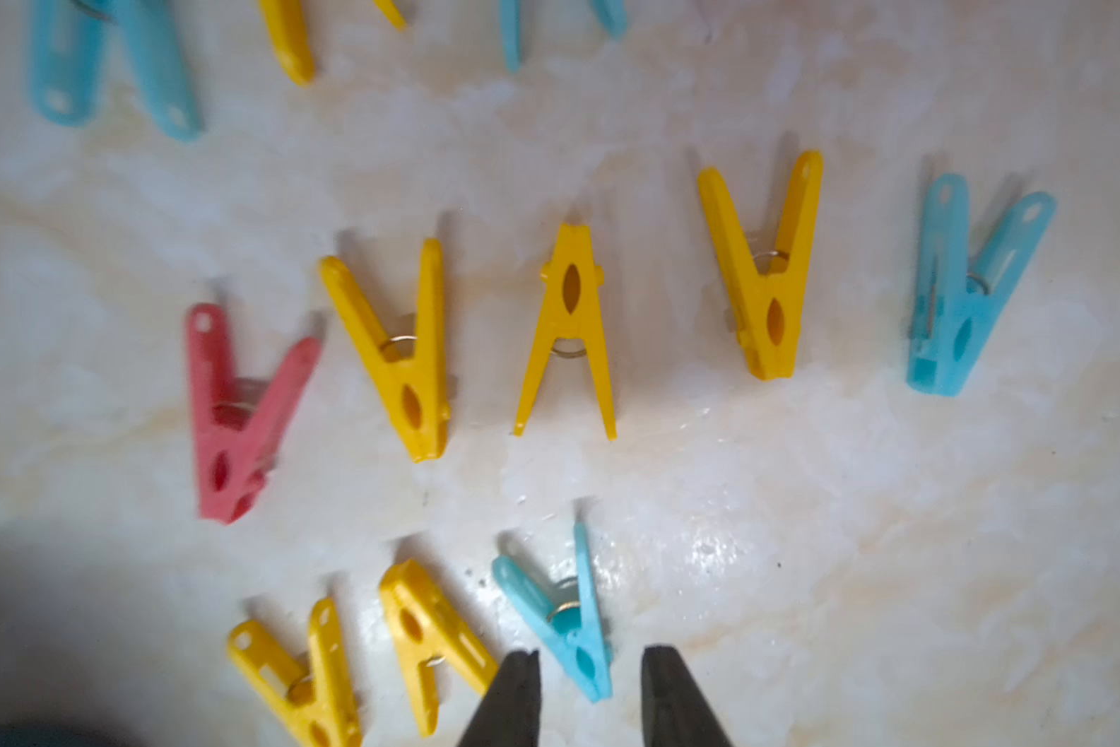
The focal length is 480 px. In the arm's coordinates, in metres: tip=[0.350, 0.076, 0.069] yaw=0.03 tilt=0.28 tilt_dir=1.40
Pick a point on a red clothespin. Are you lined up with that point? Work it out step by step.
Red clothespin: pixel (239, 431)
Spot straight below the gripper: (576, 550)
Gap right in the image ~ -0.093 m
Gap up in the image ~ 0.040 m
Image right, in the arm's axes = (cos(yaw), sin(yaw)) = (cos(0.03), sin(0.03)) = (1.000, 0.030)
Image up, in the arm's axes = (-sin(yaw), cos(yaw)) = (-0.030, 1.000)
Move = gap right * image right + gap up * image up = -0.093 * (1.000, 0.030) + 0.040 * (-0.030, 1.000) = (-0.094, 0.037) m
New position = tip + move = (0.350, 0.076) + (-0.094, 0.037) = (0.256, 0.113) m
Length of the move = sqrt((-0.094)**2 + 0.037**2) = 0.101 m
Lined up (within 0.02 m)? 0.101 >= 0.02, so no
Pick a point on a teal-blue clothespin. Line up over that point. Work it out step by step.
Teal-blue clothespin: pixel (564, 625)
Spot straight below the gripper: (576, 550)
Gap right in the image ~ -0.004 m
Gap up in the image ~ -0.022 m
Image right, in the arm's axes = (cos(yaw), sin(yaw)) = (cos(0.03), sin(0.03)) = (1.000, 0.030)
Image up, in the arm's axes = (-sin(yaw), cos(yaw)) = (-0.030, 1.000)
Move = gap right * image right + gap up * image up = -0.004 * (1.000, 0.030) + (-0.022) * (-0.030, 1.000) = (-0.003, -0.022) m
New position = tip + move = (0.350, 0.076) + (-0.003, -0.022) = (0.347, 0.054) m
Length of the move = sqrt((-0.003)**2 + (-0.022)**2) = 0.022 m
Lined up before the move (within 0.02 m)? 0.022 >= 0.02, so no
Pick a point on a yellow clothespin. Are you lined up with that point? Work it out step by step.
Yellow clothespin: pixel (767, 295)
Spot straight below the gripper: (576, 550)
Gap right in the image ~ 0.051 m
Gap up in the image ~ 0.074 m
Image right, in the arm's axes = (cos(yaw), sin(yaw)) = (cos(0.03), sin(0.03)) = (1.000, 0.030)
Image up, in the arm's axes = (-sin(yaw), cos(yaw)) = (-0.030, 1.000)
Move = gap right * image right + gap up * image up = 0.051 * (1.000, 0.030) + 0.074 * (-0.030, 1.000) = (0.049, 0.076) m
New position = tip + move = (0.350, 0.076) + (0.049, 0.076) = (0.399, 0.152) m
Length of the move = sqrt(0.049**2 + 0.076**2) = 0.090 m
Lined up (within 0.02 m)? 0.090 >= 0.02, so no
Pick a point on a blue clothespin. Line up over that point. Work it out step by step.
Blue clothespin: pixel (960, 295)
Spot straight below the gripper: (576, 550)
Gap right in the image ~ 0.106 m
Gap up in the image ~ 0.075 m
Image right, in the arm's axes = (cos(yaw), sin(yaw)) = (cos(0.03), sin(0.03)) = (1.000, 0.030)
Image up, in the arm's axes = (-sin(yaw), cos(yaw)) = (-0.030, 1.000)
Move = gap right * image right + gap up * image up = 0.106 * (1.000, 0.030) + 0.075 * (-0.030, 1.000) = (0.104, 0.078) m
New position = tip + move = (0.350, 0.076) + (0.104, 0.078) = (0.454, 0.154) m
Length of the move = sqrt(0.104**2 + 0.078**2) = 0.130 m
Lined up before the move (within 0.02 m)? 0.130 >= 0.02, so no
